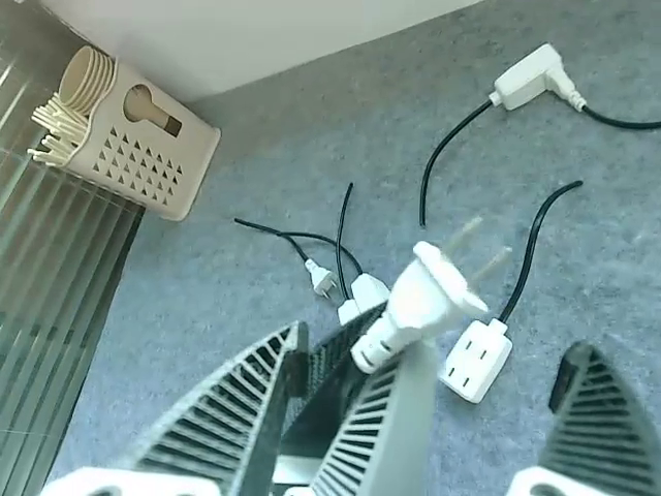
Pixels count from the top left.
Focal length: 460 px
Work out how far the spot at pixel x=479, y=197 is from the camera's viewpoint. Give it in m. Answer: I'd estimate 0.372 m.
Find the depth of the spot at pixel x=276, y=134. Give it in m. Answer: Around 0.569 m.
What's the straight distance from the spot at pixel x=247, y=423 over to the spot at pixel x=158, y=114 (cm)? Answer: Straight line: 56.6 cm.
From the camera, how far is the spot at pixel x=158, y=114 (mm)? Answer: Estimated at 576 mm.
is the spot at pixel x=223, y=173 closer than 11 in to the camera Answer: No.
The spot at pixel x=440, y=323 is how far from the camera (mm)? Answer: Around 122 mm.
